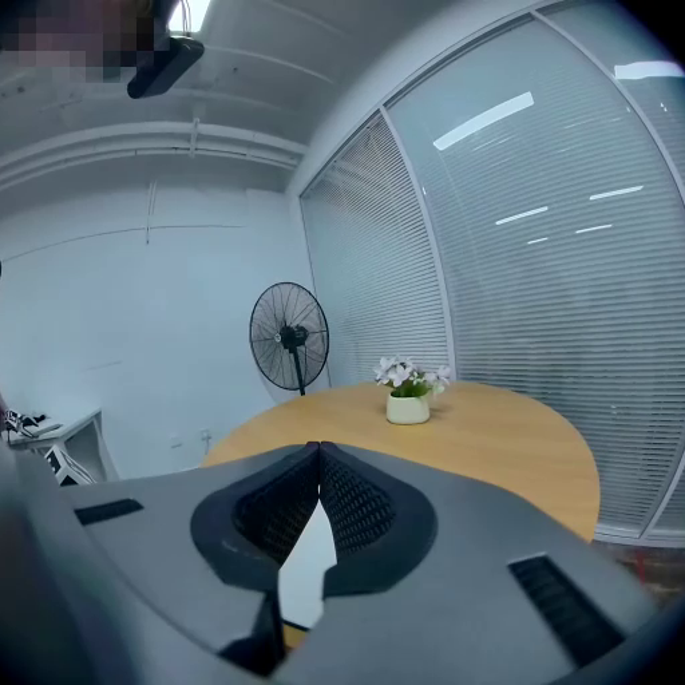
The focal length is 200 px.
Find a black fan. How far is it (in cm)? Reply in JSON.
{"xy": [286, 320], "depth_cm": 145.4}
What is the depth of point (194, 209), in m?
1.46
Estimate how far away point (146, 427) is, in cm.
121.8
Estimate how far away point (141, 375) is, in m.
1.24
